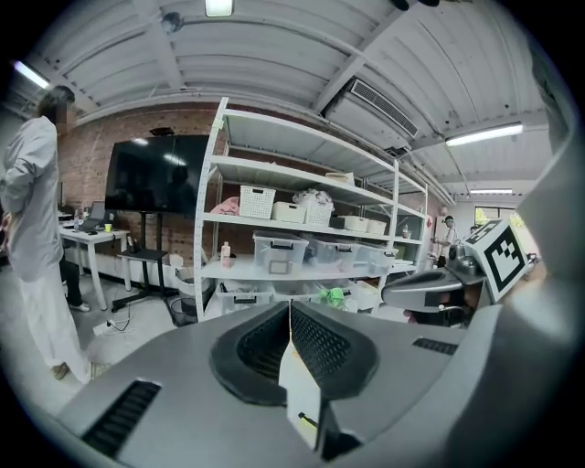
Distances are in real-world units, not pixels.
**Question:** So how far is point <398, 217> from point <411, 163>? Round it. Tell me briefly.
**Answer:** I get 1.2 m.

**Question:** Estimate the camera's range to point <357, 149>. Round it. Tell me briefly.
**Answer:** Depth: 1.2 m.

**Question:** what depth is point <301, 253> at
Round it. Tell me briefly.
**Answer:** Somewhere near 1.1 m.

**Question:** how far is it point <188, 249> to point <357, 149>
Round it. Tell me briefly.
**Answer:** Somewhere around 2.2 m.

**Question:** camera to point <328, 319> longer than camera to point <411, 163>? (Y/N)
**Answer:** N.

